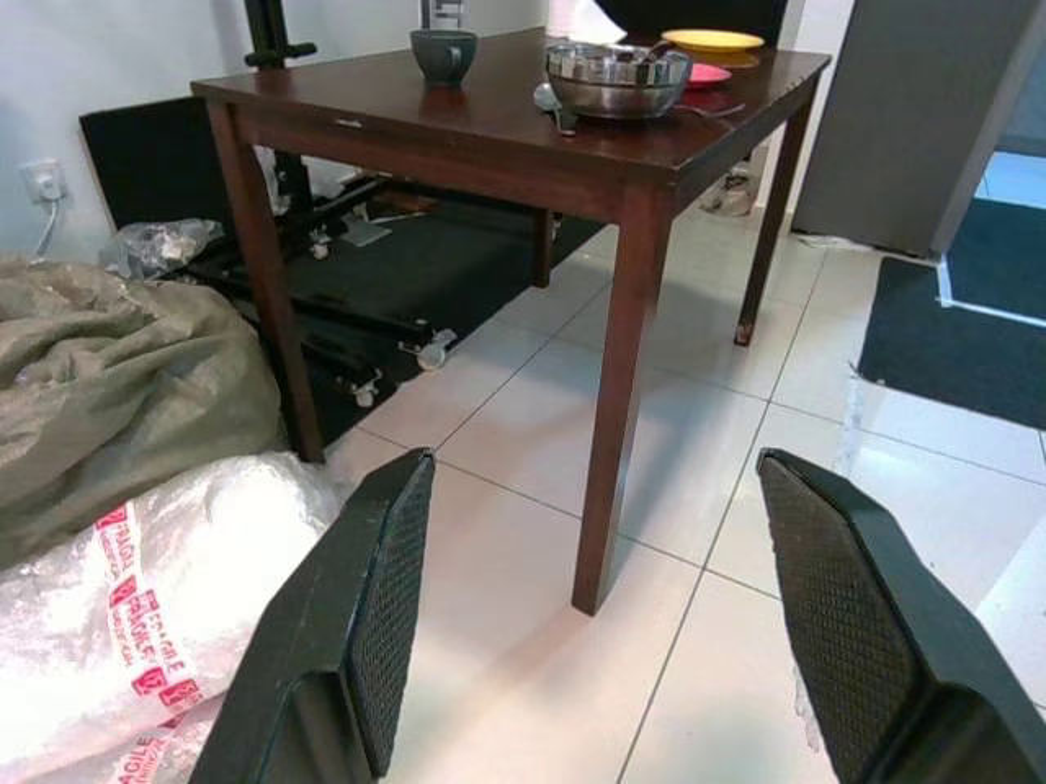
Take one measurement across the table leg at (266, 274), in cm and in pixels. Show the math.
Real size ≈ 58.1 cm
Opposite edges: (224, 105), (313, 461)
Size in pixels = sqrt((313 - 224)^2 + (461 - 105)^2) = 367 px
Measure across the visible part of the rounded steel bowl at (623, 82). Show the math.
Real size ≈ 14.6 cm
Opposite edges: (550, 79), (686, 85)
Size in pixels = sqrt((686 - 550)^2 + (85 - 79)^2) = 136 px
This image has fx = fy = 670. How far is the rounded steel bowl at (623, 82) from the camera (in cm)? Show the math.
Depth = focal length * real size / size in pixels = 670 * 14.6 / 136 = 71.9 cm
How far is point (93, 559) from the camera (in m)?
0.739
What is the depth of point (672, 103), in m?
0.739
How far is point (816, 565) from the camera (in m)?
0.089
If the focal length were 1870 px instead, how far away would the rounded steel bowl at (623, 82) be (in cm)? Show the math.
Depth = focal length * real size / size in pixels = 1870 * 14.6 / 136 = 200.8 cm
